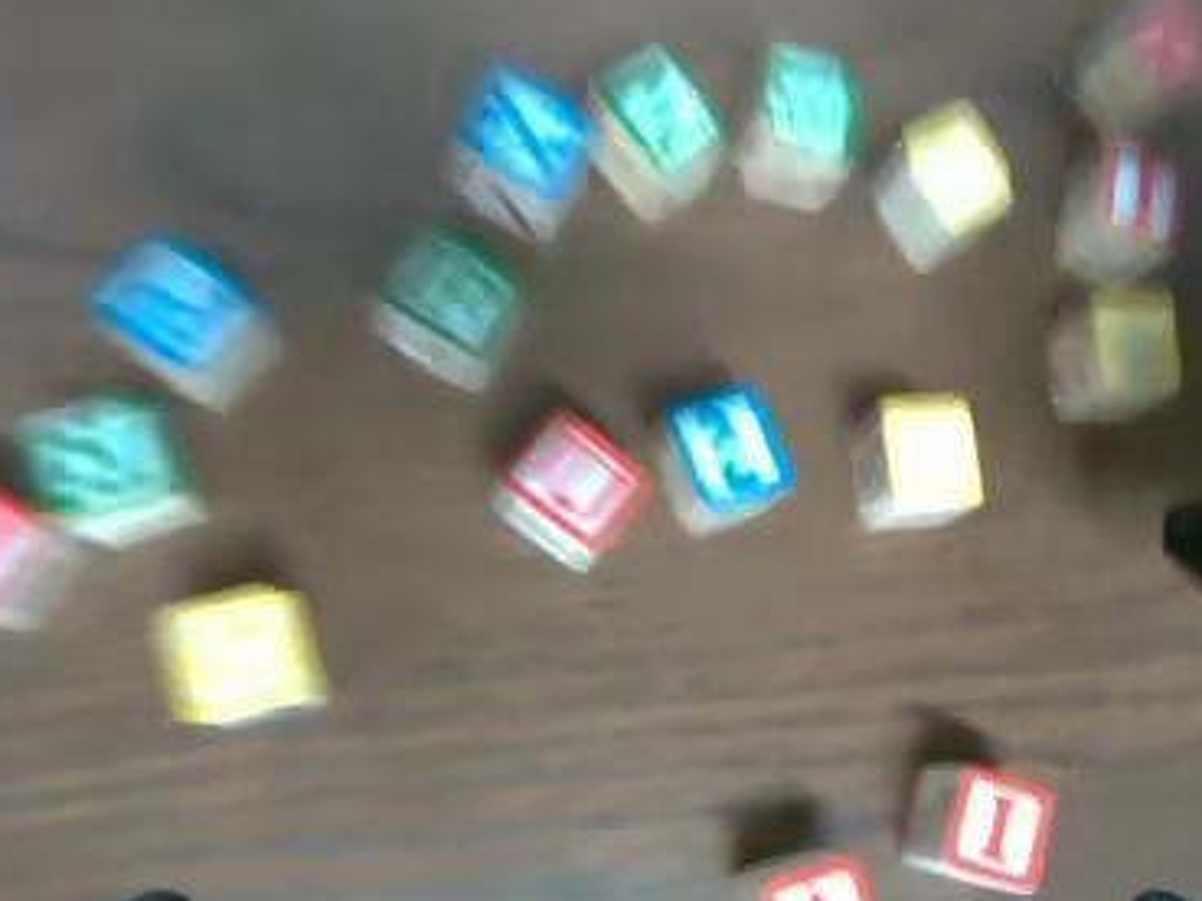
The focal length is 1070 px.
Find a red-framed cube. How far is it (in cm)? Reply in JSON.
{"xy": [569, 484], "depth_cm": 30.6}
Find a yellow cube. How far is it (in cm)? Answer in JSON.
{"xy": [236, 631], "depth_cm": 27.9}
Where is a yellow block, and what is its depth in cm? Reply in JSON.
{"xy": [925, 419], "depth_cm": 33.4}
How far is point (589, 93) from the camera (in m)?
0.364
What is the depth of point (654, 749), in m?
0.328
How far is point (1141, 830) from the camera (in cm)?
35.8
